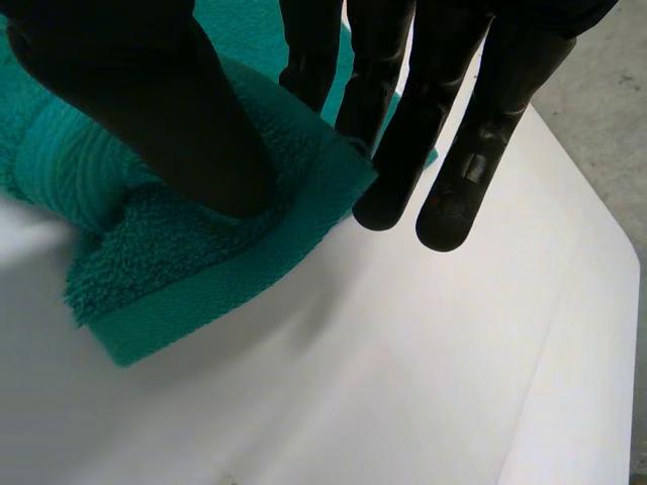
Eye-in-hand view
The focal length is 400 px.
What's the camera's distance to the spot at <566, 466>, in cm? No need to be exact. about 29 centimetres
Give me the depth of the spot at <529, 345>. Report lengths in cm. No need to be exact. about 31 centimetres
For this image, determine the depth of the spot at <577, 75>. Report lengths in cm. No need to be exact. about 56 centimetres
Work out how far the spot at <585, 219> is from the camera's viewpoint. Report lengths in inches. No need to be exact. about 20 inches
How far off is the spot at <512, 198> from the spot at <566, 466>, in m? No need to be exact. about 0.24 metres
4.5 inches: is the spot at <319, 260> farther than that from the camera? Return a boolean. true
